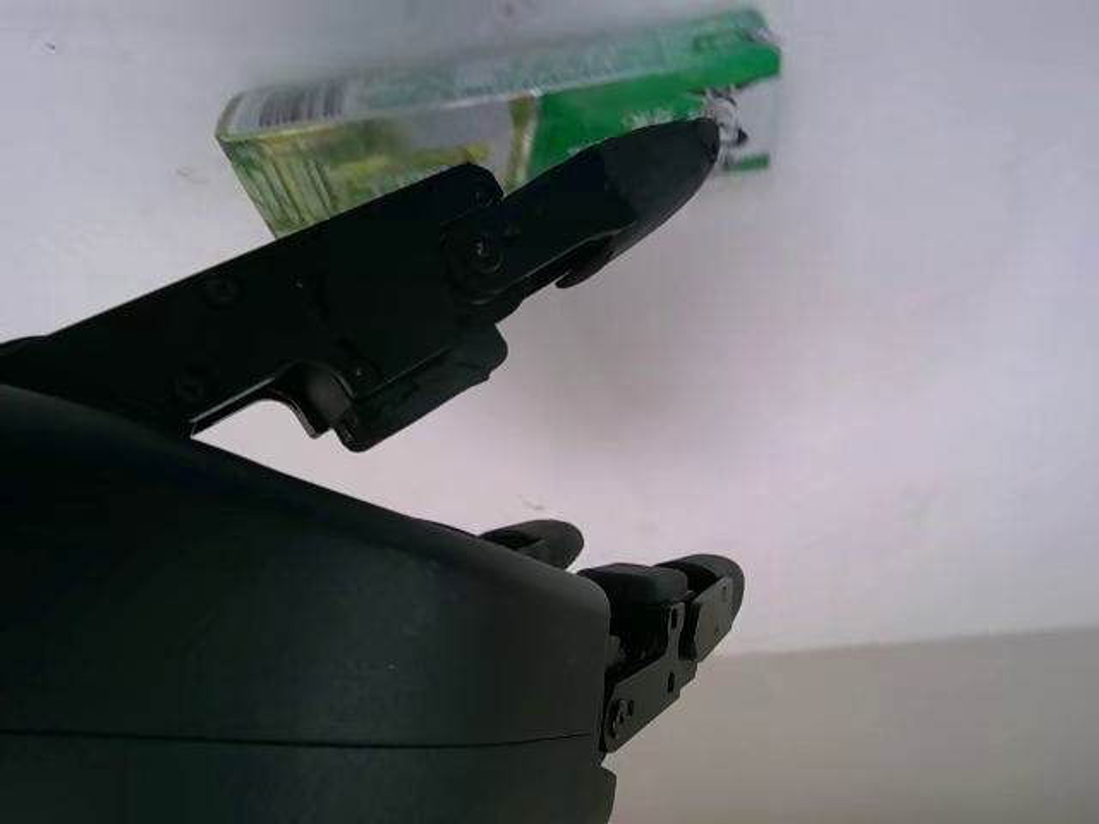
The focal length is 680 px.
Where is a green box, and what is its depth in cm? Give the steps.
Pixel: (498, 105)
Edges: (235, 173), (777, 83)
Span in pixels = sqrt((777 - 235)**2 + (173 - 83)**2) = 549 px
Real span ~ 14.2 cm
Distance = focal length * real span / span in pixels = 680 * 14.2 / 549 = 17.6 cm
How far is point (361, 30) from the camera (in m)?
0.183
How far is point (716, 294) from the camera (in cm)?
26.1
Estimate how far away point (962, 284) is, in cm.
25.5
